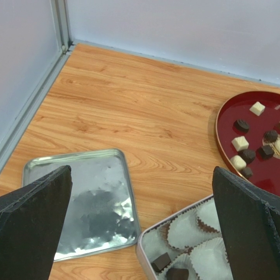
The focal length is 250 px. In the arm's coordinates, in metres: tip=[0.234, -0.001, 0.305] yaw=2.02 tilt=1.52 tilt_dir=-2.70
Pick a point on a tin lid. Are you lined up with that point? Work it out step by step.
Tin lid: pixel (89, 204)
Where the gripper would land, going straight down: (119, 269)
Gap right in the picture ≈ -0.060 m
Gap up in the picture ≈ 0.101 m
Picture right, in the arm's axes = (cos(yaw), sin(yaw)) = (cos(2.02), sin(2.02)) = (-0.434, 0.901)
Picture up, in the arm's axes = (-sin(yaw), cos(yaw)) = (-0.901, -0.434)
Move = gap right × picture right + gap up × picture up = -0.060 × (-0.434, 0.901) + 0.101 × (-0.901, -0.434) = (-0.065, -0.098) m
Target = tip + move = (0.234, -0.001) + (-0.065, -0.098) = (0.169, -0.099) m
Length of the move = √((-0.065)² + (-0.098)²) = 0.118 m
Lined up (within 0.02 m)? 0.118 ≥ 0.02, so no
